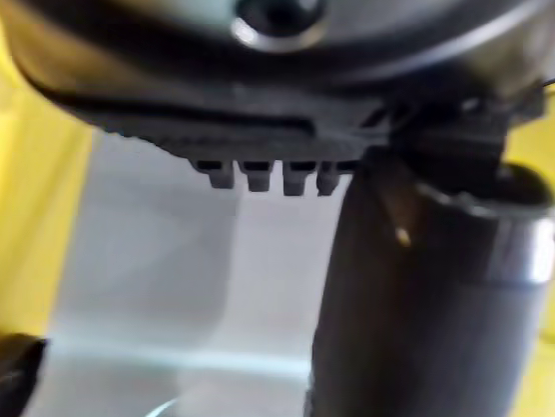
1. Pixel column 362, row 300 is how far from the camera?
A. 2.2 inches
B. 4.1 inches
A
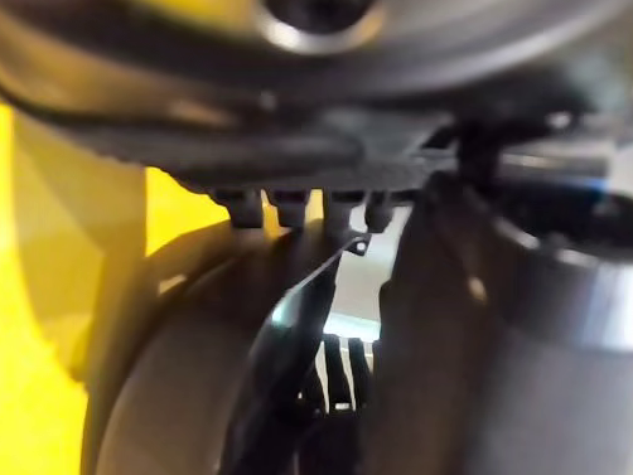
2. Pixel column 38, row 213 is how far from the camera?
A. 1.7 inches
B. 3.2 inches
B
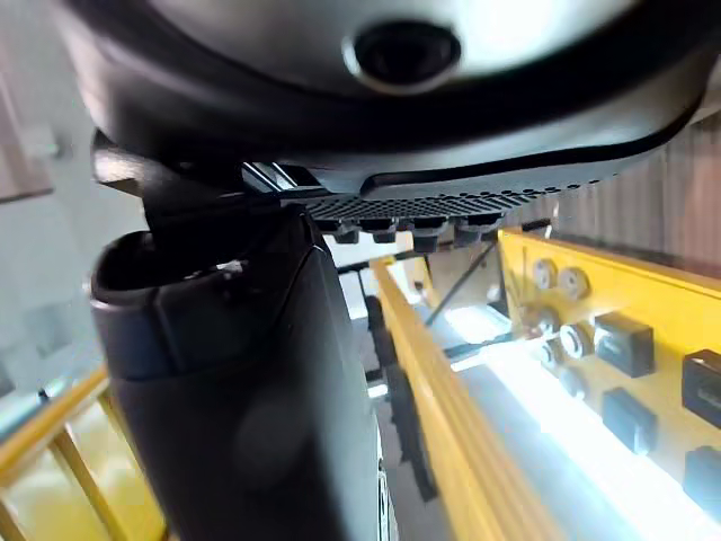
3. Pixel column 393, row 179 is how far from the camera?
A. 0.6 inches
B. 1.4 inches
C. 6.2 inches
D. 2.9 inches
D
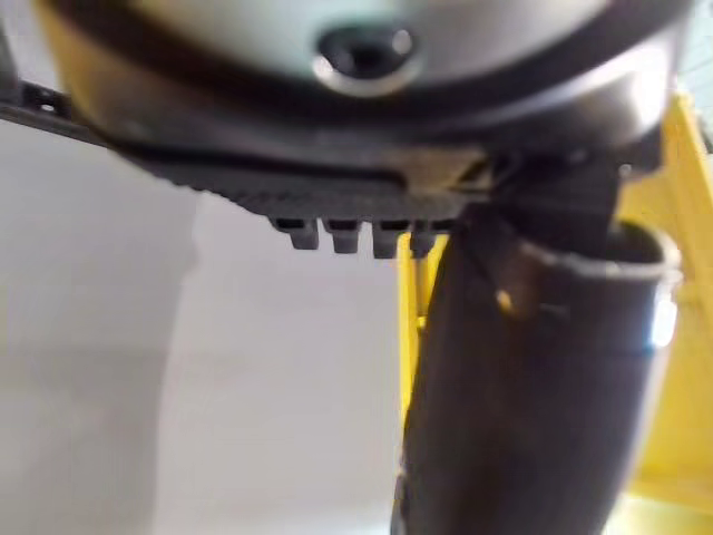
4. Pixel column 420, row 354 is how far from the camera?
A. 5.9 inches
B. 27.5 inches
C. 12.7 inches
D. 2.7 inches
D
